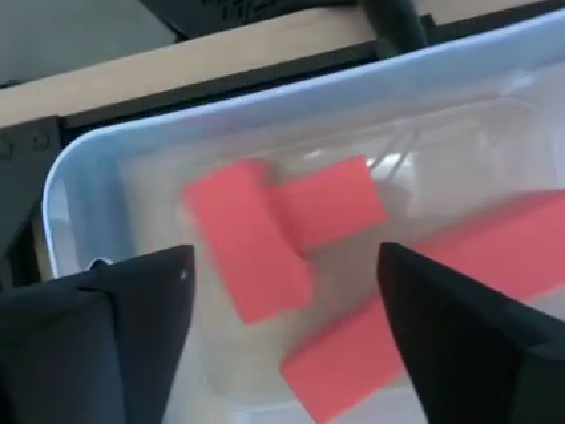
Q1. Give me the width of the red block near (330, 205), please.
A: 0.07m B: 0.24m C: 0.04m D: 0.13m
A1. C: 0.04m

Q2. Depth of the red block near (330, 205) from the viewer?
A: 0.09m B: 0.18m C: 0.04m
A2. B: 0.18m

